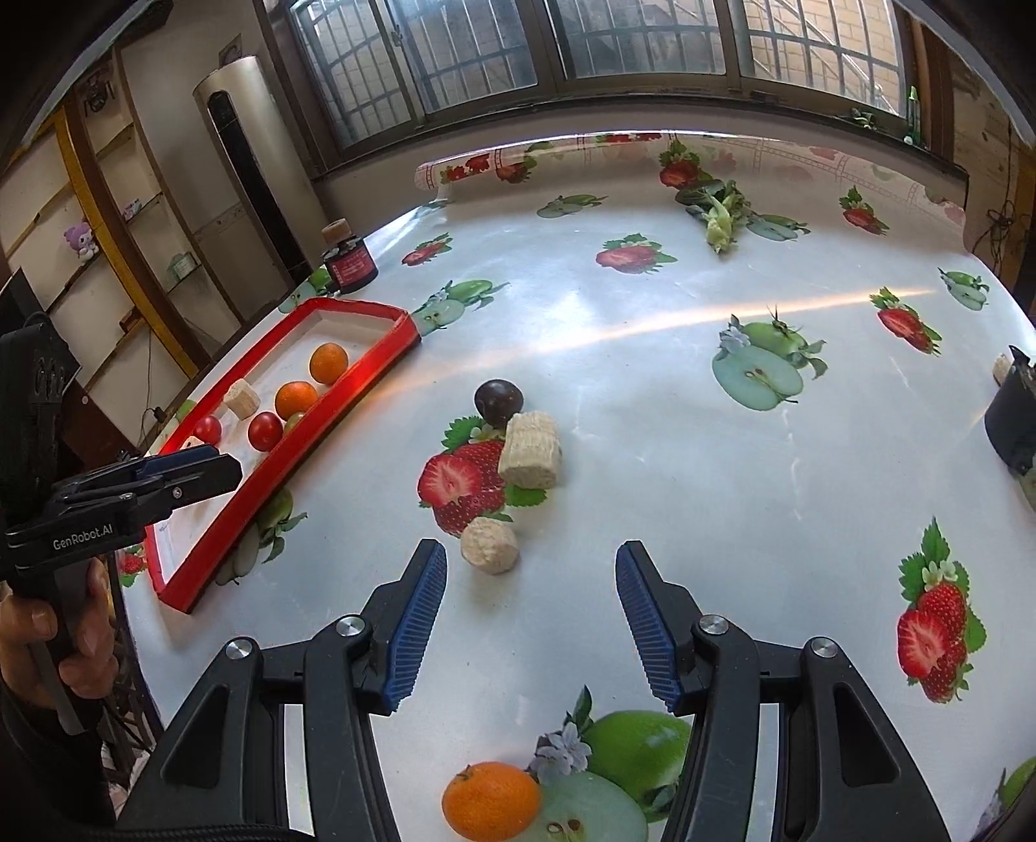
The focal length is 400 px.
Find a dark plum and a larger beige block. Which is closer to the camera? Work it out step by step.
Dark plum: pixel (498, 403), depth ~ 21.9 cm
Larger beige block: pixel (530, 450), depth ~ 18.6 cm
Compare the depths: 18.6 < 21.9
Answer: larger beige block
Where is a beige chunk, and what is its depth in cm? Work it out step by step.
Location: (489, 544)
Endpoints: (462, 533), (517, 558)
Size in the image = sqrt((517 - 462)**2 + (558 - 533)**2) = 60 px
True size ~ 2.7 cm
Distance = focal length * true size / size in the image = 400 * 2.7 / 60 = 18.0 cm
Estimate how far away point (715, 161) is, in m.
0.400
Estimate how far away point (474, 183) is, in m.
0.554
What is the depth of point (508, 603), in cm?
16.8
